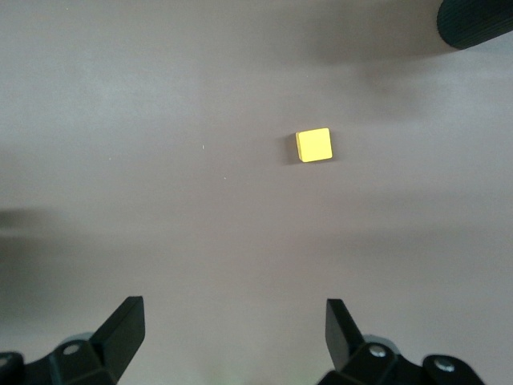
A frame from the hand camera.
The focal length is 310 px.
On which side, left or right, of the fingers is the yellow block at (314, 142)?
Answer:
right
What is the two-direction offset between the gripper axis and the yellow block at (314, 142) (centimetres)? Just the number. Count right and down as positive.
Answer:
10.5, -10.3
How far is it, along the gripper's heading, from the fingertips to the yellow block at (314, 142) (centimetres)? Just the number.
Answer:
35.5
